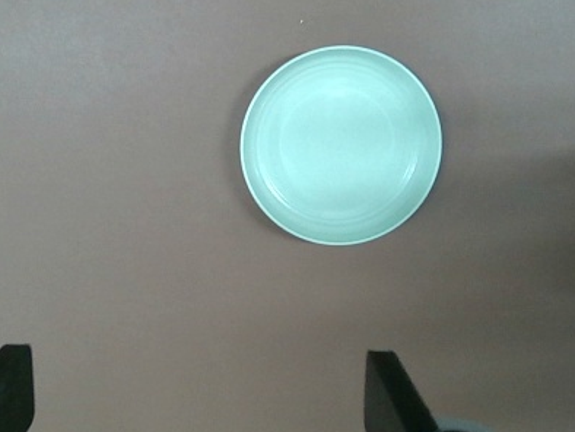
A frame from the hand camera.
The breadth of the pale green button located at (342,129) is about 18.5 centimetres.
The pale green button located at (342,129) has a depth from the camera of 53.8 centimetres.
